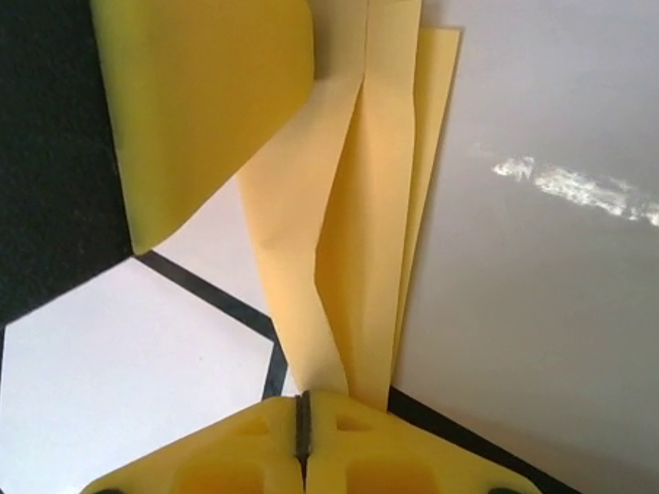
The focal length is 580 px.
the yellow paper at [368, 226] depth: 8.6 cm
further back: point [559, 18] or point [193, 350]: point [193, 350]
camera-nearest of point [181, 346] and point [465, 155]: point [465, 155]
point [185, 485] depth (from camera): 7.0 cm
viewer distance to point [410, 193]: 8.3 cm
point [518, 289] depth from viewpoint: 7.7 cm
